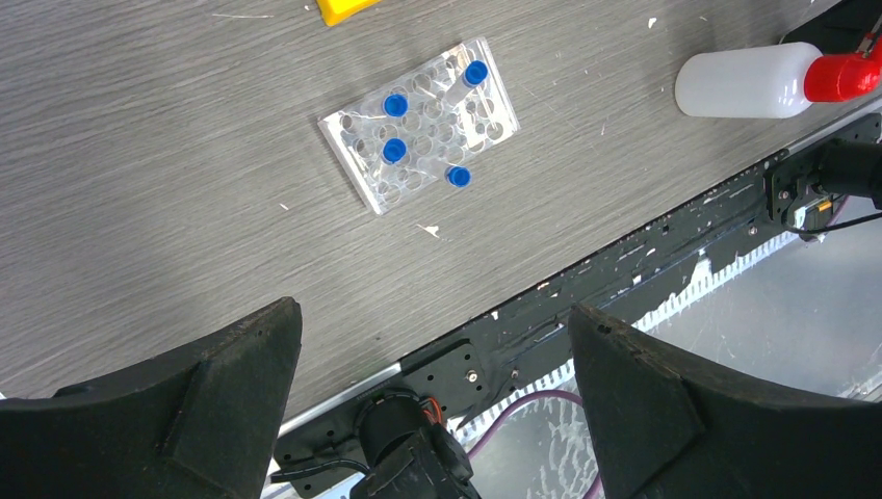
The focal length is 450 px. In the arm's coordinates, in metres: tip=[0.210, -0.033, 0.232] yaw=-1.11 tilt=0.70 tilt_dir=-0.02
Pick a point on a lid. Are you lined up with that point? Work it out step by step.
Lid: at (844, 75)
Going straight down, the gripper lands at: (333, 204)
Gap right in the image ≈ 0.353 m
Gap up in the image ≈ 0.096 m
Image right, in the arm's axes = (cos(yaw), sin(yaw)) = (cos(-1.11), sin(-1.11)) = (0.445, -0.896)
Image up, in the arm's axes = (-sin(yaw), cos(yaw)) = (0.896, 0.445)
Move = gap right · image right + gap up · image up = 0.353 · (0.445, -0.896) + 0.096 · (0.896, 0.445) = (0.243, -0.274) m
New position = tip + move = (0.210, -0.033) + (0.243, -0.274) = (0.453, -0.307) m
Distance to move = √(0.243² + (-0.274)²) = 0.366 m
Lined up (within 0.02 m)? 0.366 ≥ 0.02, so no
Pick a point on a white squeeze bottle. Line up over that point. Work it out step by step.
White squeeze bottle: at (763, 82)
Going straight down, the gripper lands at: (333, 204)
Gap right in the image ≈ 0.338 m
Gap up in the image ≈ 0.094 m
Image right, in the arm's axes = (cos(yaw), sin(yaw)) = (cos(-1.11), sin(-1.11)) = (0.445, -0.896)
Image up, in the arm's axes = (-sin(yaw), cos(yaw)) = (0.896, 0.445)
Move = gap right · image right + gap up · image up = 0.338 · (0.445, -0.896) + 0.094 · (0.896, 0.445) = (0.235, -0.261) m
New position = tip + move = (0.210, -0.033) + (0.235, -0.261) = (0.445, -0.294) m
Distance to move = √(0.235² + (-0.261)²) = 0.351 m
Lined up to begin with (within 0.02 m)? 0.351 ≥ 0.02, so no
